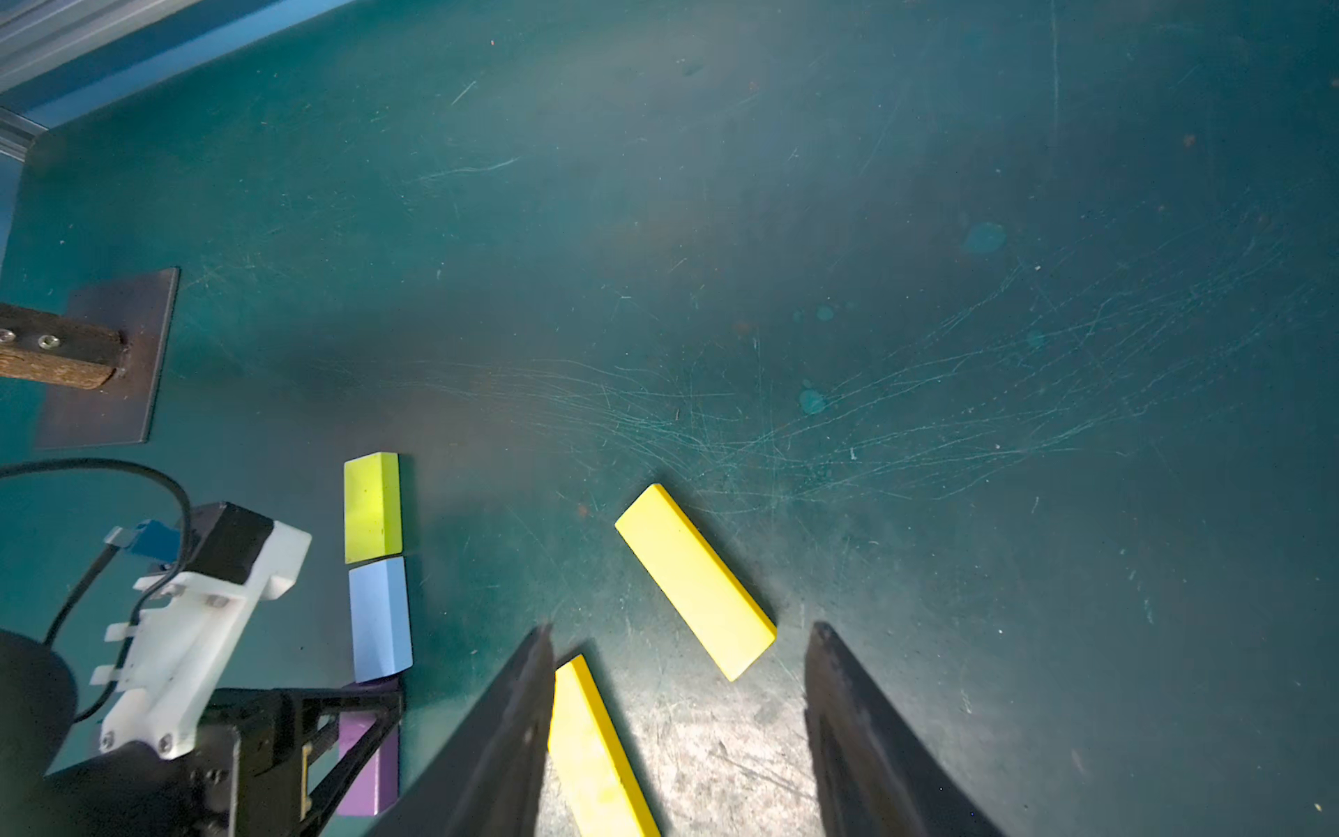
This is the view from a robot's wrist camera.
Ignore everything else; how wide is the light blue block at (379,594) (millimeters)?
Roughly 33 millimeters.

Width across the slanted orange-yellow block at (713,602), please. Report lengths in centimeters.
3.2 centimeters

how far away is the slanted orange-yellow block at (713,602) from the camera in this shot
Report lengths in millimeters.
About 233 millimeters.

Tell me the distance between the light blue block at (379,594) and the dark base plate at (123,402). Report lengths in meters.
Roughly 0.320 meters.

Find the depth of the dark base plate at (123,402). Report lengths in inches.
Approximately 15.4 inches.

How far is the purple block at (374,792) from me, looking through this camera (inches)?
It's about 10.3 inches away.

